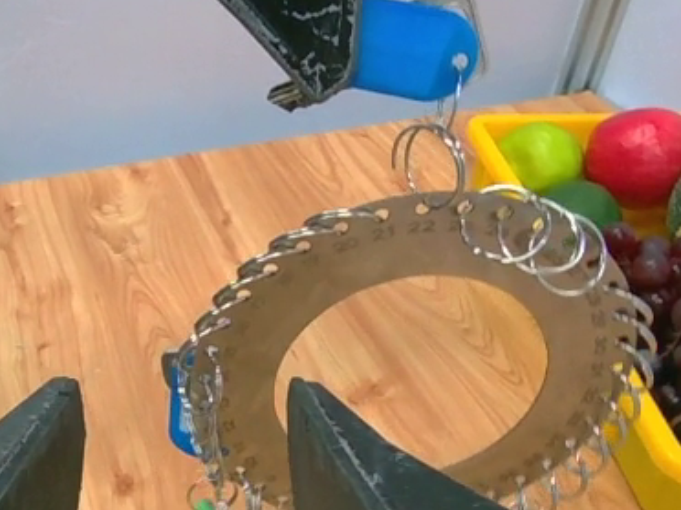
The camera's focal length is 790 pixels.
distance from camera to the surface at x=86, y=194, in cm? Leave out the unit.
66.1
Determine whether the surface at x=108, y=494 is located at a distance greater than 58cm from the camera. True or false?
false
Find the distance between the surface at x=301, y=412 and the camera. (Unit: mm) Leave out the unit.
134
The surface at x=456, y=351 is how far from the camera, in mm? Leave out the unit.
562
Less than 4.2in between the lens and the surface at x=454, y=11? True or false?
false
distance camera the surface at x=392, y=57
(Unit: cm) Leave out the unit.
19.7
